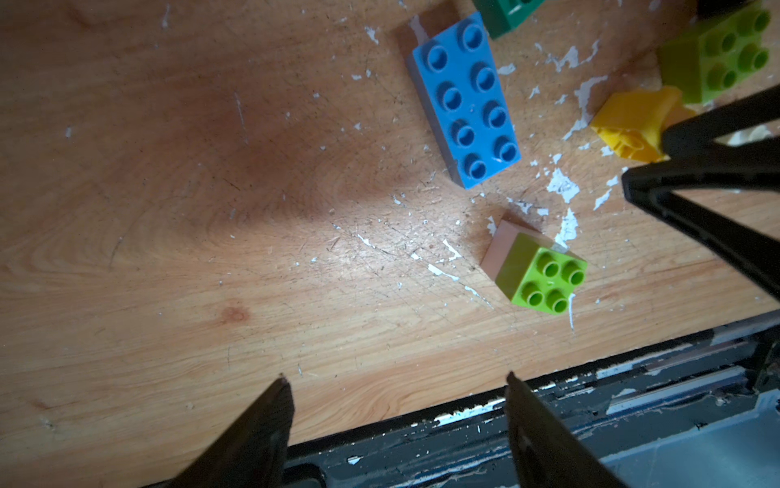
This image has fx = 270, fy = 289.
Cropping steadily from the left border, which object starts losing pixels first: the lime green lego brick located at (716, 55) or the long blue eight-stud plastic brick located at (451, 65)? The long blue eight-stud plastic brick
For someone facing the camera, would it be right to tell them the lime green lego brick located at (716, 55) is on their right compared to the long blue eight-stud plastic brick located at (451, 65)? No
